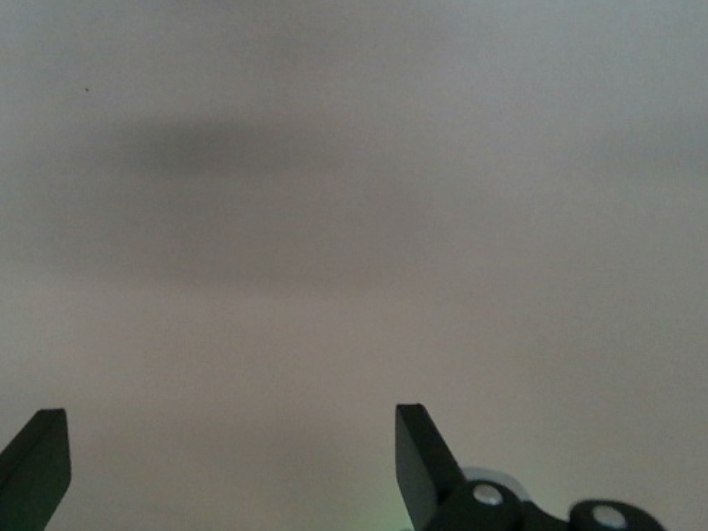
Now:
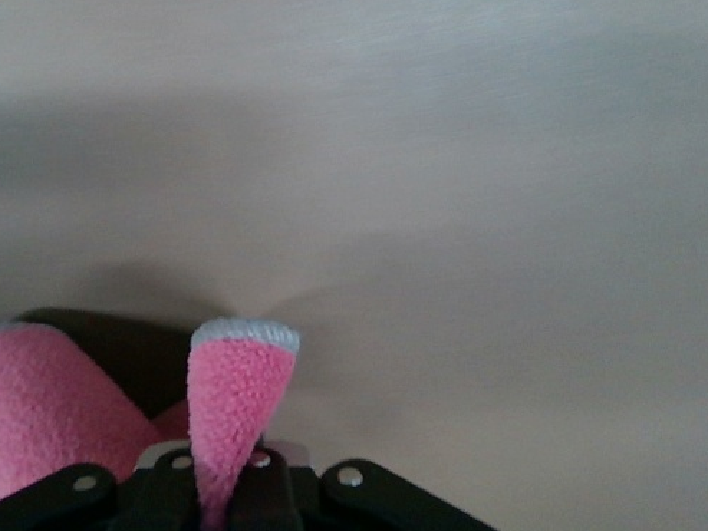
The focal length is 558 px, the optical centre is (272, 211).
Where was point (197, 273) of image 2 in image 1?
[210, 14]
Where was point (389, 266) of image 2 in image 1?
[309, 18]
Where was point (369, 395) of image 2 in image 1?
[298, 93]
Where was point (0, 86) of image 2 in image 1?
out of view
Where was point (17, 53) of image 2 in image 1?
out of view
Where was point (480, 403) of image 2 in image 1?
[359, 106]
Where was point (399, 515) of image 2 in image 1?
on the gripper
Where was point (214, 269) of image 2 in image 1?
[218, 13]
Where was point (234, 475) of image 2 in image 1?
on the gripper
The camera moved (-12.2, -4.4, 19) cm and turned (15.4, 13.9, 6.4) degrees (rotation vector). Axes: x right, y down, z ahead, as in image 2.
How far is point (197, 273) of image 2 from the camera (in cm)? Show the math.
In image 1: (210, 14)
Lens distortion: small
Without the rotation = (210, 14) rotated by (-15.4, -13.9, -6.4) degrees = (59, 181)
Disparity in x = 59 - 197 = -138 px
Pixels from centre = 59 - 272 = -213 px
Depth = (focal length · move right - pixels from centre · move ahead) / disparity = (558 · (-12.2) - (-213) · 19) / (-138) = (-6807.6 - (-4047)) / (-138) = -2760.6 / (-138) = 20.0 cm
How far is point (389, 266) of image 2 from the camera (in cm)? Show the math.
In image 1: (309, 18)
Lens distortion: small
Without the rotation = (309, 18) rotated by (-15.4, -13.9, -6.4) degrees = (161, 178)
Disparity in x = 161 - 389 = -228 px
Pixels from centre = 161 - 272 = -111 px
Depth = (focal length · move right - pixels from centre · move ahead) / disparity = (558 · (-12.2) - (-111) · 19) / (-228) = (-6807.6 - (-2109)) / (-228) = -4698.6 / (-228) = 20.6 cm
